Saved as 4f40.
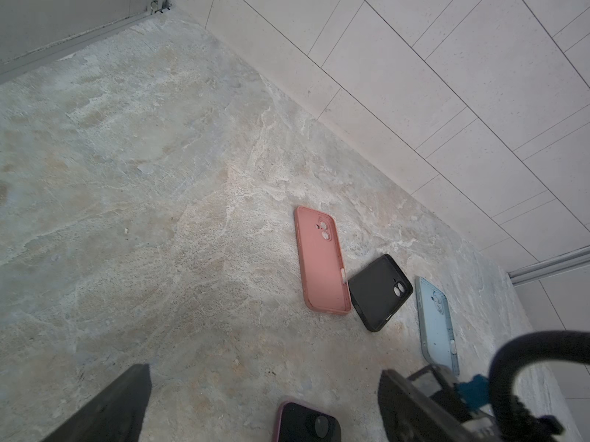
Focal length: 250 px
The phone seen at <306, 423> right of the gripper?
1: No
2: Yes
2
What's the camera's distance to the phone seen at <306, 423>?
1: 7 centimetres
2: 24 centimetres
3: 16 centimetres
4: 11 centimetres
2
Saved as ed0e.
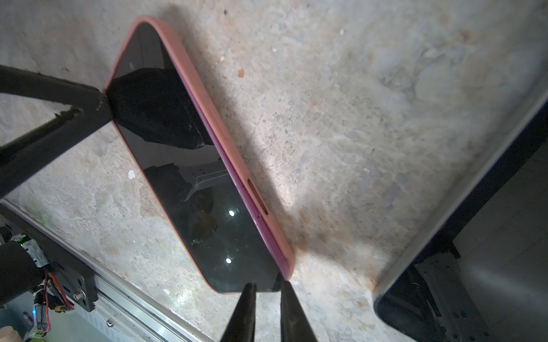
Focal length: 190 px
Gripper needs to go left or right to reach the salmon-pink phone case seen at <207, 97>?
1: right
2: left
2
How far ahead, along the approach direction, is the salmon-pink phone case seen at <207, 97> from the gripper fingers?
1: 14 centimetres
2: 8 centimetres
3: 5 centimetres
3
